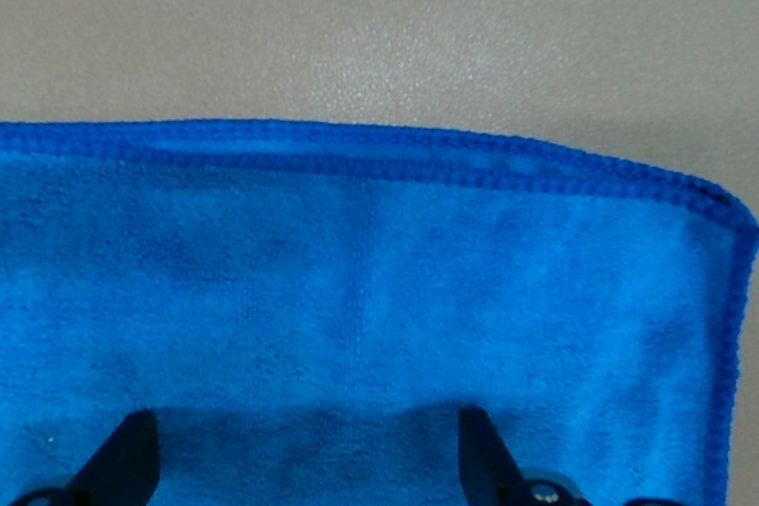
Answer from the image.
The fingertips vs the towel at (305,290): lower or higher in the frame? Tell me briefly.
The fingertips are lower in the frame.
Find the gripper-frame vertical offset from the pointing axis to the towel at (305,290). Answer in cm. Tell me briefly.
Target offset 5 centimetres up.
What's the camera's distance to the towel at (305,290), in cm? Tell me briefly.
About 14 centimetres from the camera.
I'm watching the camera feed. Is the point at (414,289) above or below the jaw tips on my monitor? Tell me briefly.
The point at (414,289) appears above the jaw tips in the frame.
